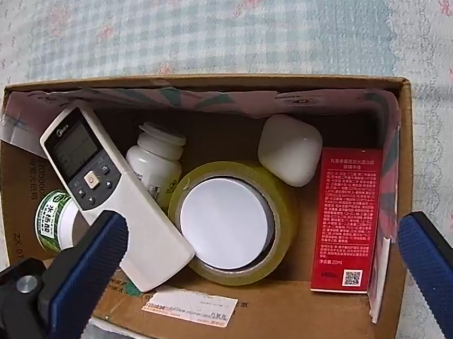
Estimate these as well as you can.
Input: where is the white earbud case at (x=289, y=150) relative to the white pill bottle at (x=155, y=156) in camera left/right, up/down, forward/back terms? (in metres) Roughly is fine.
Output: Right 0.10 metres, up 0.01 metres, back 0.03 metres
Input: The green-labelled jar doesn't move. Which way, right or left, does the white earbud case at (x=289, y=150) need to travel in the image to reach it?
Output: Left
Input: Is the white earbud case at (x=289, y=150) narrower than 0.1 metres or not?
Output: Yep
Input: When the open cardboard box at (x=287, y=320) is moved to the green-labelled jar, does it go right or left in the photo?
Output: Left
Input: The location of the red carton at (x=346, y=221): how do I move the open cardboard box at (x=287, y=320) there, using the camera's left/right, up/down and forward/back? (in metres) Roughly is fine.
Output: Right 0.04 metres, up 0.07 metres, forward 0.02 metres
Input: Which horizontal direction in the frame leads the white Midea remote to the red carton at (x=346, y=221)?
Output: Right
